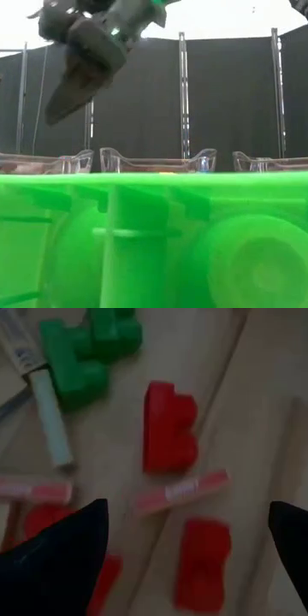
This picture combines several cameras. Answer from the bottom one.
the red brick at pixel <169, 427> up/down from approach axis (gripper frame): 0.7 cm up
fingertips to the red brick at pixel <169, 427> along approach axis: 11.0 cm
